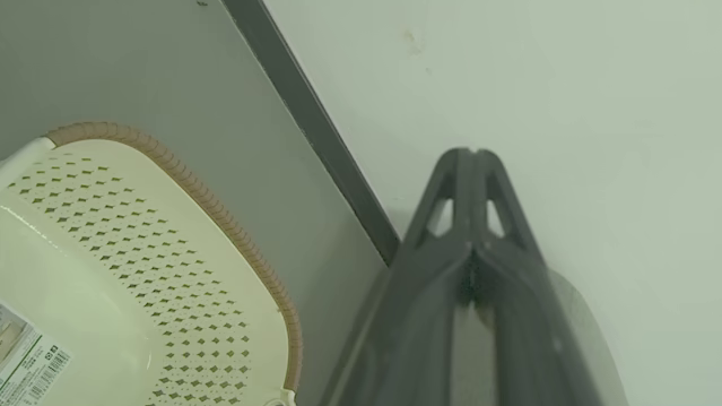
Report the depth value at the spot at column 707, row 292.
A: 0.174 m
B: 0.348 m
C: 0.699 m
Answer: C
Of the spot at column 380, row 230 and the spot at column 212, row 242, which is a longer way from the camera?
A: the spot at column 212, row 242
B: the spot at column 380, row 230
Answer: B
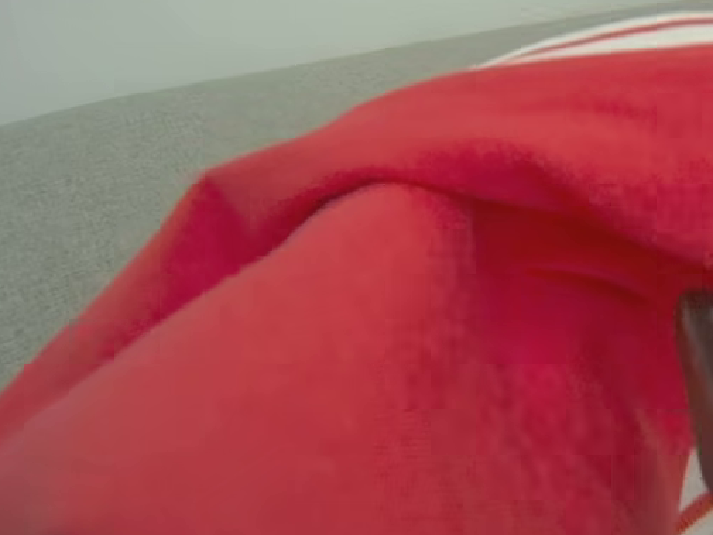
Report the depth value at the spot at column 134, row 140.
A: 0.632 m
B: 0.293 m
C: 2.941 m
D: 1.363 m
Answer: B
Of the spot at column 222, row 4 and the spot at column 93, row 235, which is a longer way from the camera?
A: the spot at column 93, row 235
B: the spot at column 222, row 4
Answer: B
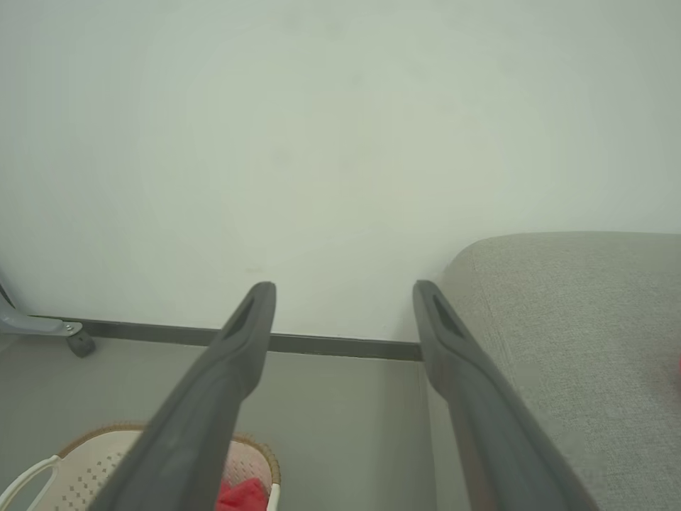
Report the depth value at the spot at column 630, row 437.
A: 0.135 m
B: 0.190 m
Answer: B
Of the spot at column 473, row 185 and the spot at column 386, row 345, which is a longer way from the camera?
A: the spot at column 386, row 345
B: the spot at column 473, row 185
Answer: A
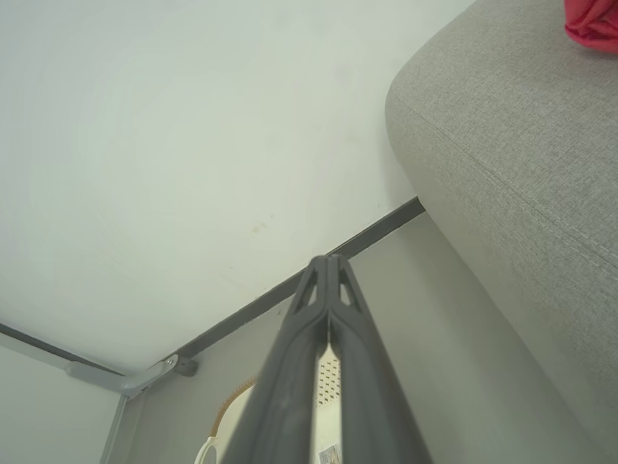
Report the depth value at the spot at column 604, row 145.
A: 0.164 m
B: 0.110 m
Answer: A
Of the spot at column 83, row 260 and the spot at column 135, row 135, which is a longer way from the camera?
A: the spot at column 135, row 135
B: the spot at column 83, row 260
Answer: B
